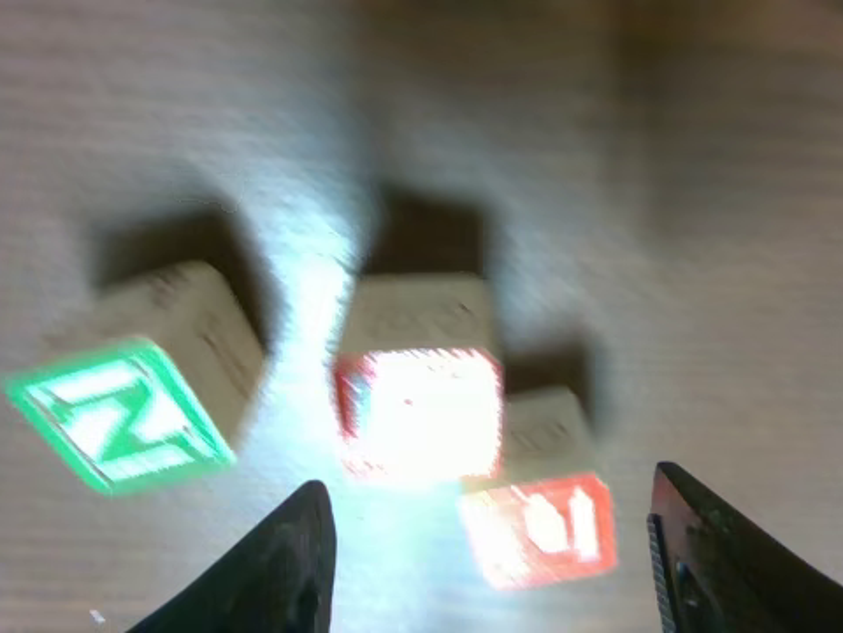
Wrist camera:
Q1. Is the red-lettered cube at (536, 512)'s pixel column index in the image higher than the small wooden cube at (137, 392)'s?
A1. yes

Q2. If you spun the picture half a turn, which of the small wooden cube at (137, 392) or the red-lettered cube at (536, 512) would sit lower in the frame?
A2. the small wooden cube

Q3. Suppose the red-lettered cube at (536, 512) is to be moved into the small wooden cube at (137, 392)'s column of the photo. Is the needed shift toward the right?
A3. no

